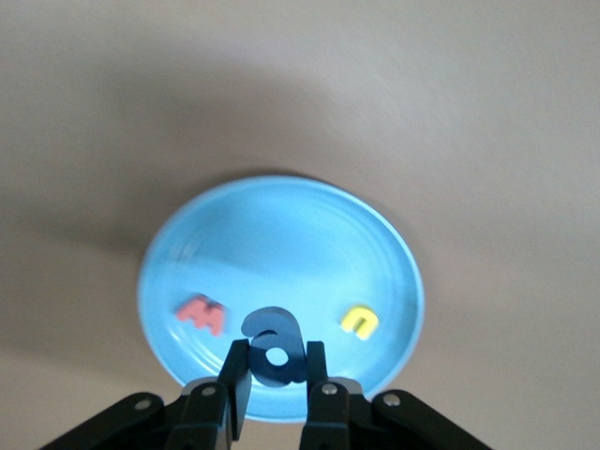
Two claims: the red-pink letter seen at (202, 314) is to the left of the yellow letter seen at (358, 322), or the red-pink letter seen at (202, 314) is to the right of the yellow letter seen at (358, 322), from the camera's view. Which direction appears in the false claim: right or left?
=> right
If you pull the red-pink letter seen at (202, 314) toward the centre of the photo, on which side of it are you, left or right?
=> right
